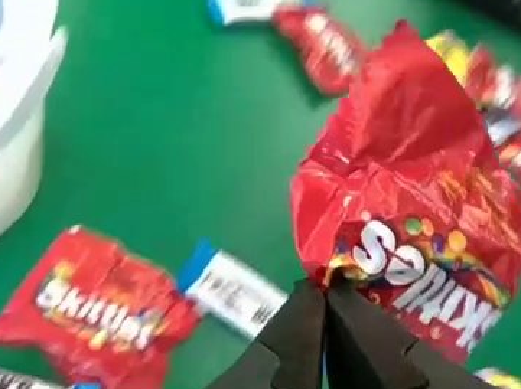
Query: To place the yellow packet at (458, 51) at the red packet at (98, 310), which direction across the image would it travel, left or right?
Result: left
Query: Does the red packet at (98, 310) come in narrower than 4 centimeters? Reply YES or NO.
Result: NO.
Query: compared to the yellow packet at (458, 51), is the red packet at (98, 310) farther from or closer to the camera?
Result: closer
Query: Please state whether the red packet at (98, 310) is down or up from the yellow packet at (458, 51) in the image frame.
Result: down
